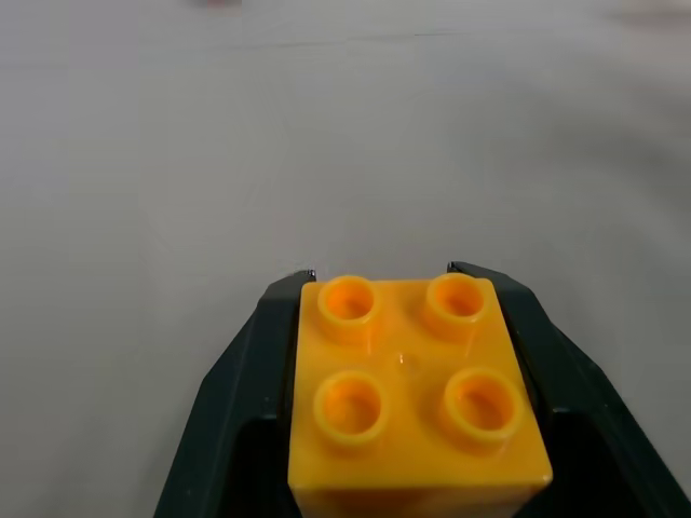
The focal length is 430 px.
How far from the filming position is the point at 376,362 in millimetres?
64

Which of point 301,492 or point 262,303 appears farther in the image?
point 262,303

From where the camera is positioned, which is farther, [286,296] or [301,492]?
[286,296]

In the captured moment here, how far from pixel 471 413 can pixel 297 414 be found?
24mm

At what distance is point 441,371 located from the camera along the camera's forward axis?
63mm

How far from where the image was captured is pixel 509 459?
56 mm

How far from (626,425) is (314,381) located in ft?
0.144

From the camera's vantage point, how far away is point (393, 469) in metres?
0.055

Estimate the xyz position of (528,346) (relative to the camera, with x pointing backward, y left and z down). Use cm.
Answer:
(-6.8, -2.9, 1.4)

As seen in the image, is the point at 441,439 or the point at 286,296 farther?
the point at 286,296

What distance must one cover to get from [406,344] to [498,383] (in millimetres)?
14

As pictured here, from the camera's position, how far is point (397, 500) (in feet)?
0.183

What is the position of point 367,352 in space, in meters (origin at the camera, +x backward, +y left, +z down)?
(-0.065, -0.003, 0.014)

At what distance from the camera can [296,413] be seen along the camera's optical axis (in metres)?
0.059

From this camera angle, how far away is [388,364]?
0.063 m

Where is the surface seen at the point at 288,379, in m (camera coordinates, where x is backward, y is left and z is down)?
(-0.065, 0.009, 0.018)

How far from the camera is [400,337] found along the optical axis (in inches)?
2.62

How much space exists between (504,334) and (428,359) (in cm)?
1.4

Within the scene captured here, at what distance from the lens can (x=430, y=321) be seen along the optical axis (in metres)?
0.067
